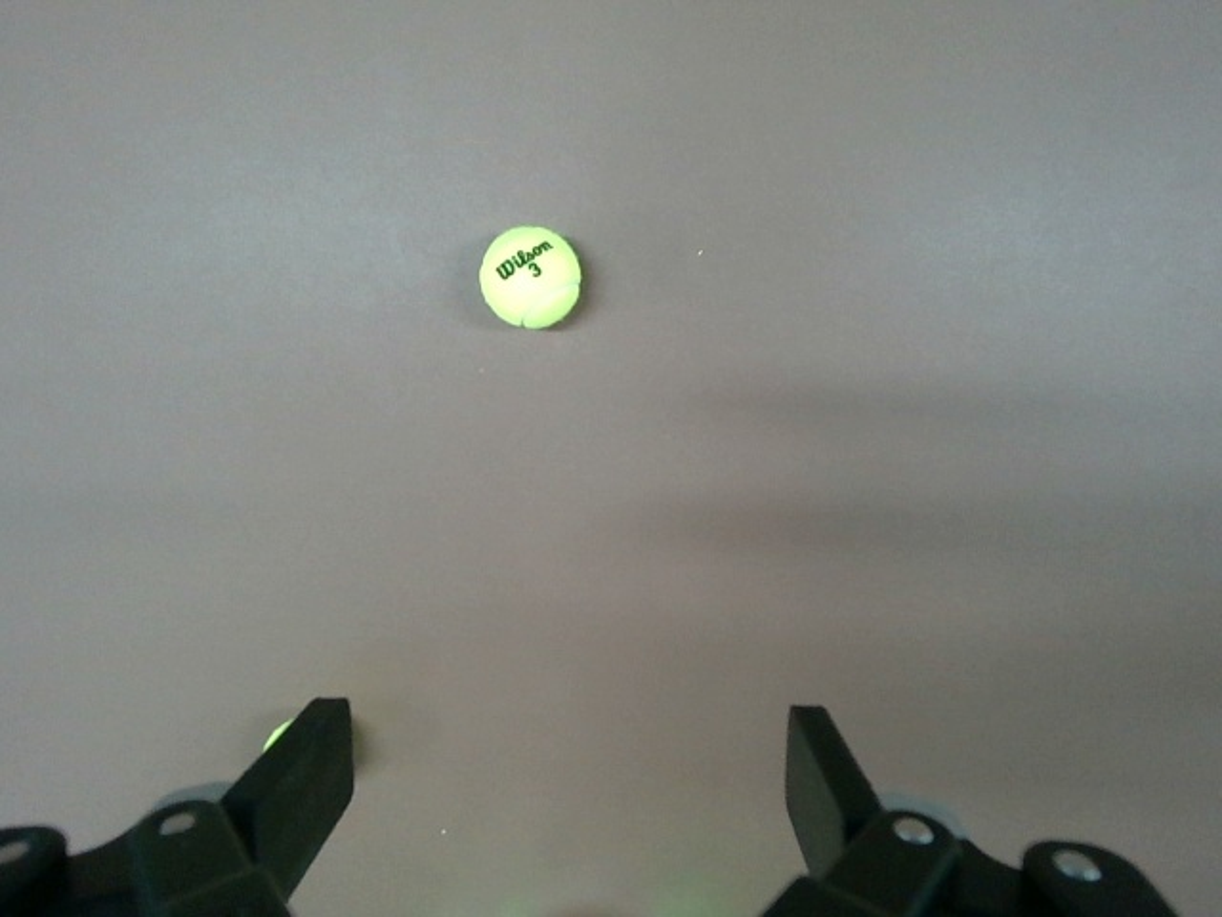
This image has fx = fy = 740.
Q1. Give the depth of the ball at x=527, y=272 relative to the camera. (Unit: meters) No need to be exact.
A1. 0.48 m

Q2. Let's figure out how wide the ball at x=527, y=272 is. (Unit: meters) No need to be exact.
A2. 0.07 m

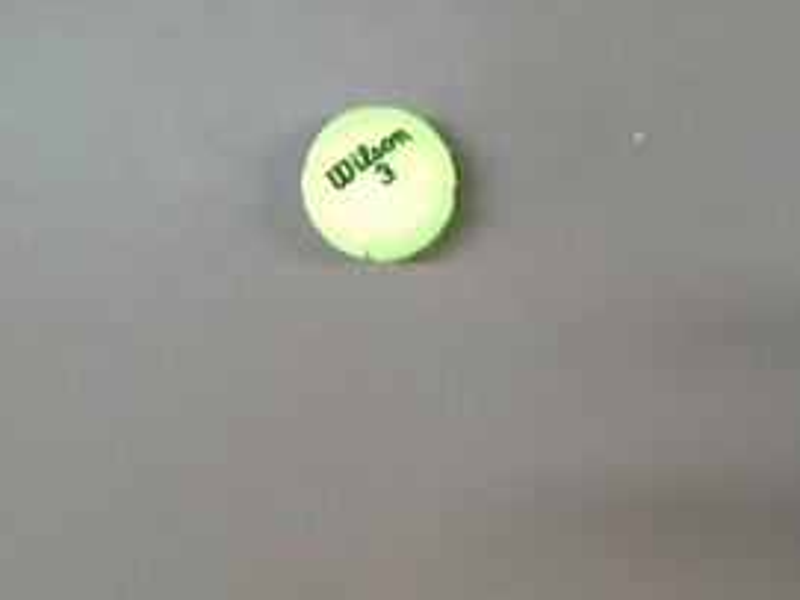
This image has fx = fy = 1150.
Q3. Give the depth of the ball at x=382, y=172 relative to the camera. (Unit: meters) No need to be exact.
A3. 0.49 m

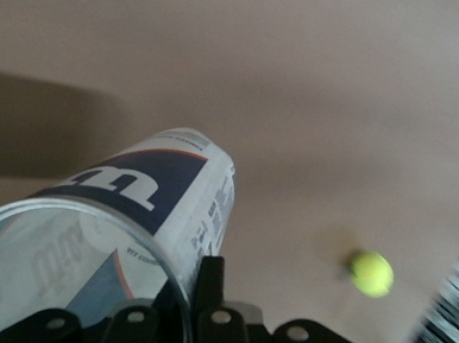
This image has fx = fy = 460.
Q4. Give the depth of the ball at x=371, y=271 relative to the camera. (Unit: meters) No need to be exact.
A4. 0.75 m

